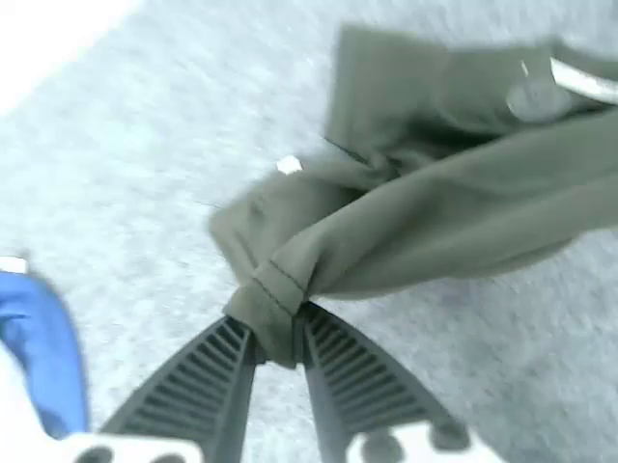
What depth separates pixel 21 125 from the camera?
405mm

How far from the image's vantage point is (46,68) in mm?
408

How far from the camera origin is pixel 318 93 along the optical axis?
34.2 centimetres

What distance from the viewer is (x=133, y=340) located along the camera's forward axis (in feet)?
1.140

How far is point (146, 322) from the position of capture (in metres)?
0.347

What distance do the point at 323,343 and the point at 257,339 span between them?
0.019 m

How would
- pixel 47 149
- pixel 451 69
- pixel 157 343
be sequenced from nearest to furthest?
1. pixel 451 69
2. pixel 157 343
3. pixel 47 149

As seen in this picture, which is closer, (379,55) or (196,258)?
(379,55)

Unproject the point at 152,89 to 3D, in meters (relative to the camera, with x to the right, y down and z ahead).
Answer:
(-0.134, -0.124, 0.378)

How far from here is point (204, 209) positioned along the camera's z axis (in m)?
0.351

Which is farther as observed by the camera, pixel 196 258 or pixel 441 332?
pixel 196 258

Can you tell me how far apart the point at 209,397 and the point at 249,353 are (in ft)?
0.073

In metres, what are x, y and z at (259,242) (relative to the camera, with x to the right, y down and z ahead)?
(-0.033, 0.007, 0.298)

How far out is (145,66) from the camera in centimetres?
38.3

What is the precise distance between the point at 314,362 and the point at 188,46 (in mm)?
346

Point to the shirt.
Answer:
(435,222)

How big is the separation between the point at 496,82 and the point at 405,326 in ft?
0.550

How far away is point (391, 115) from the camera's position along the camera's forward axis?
28.2cm
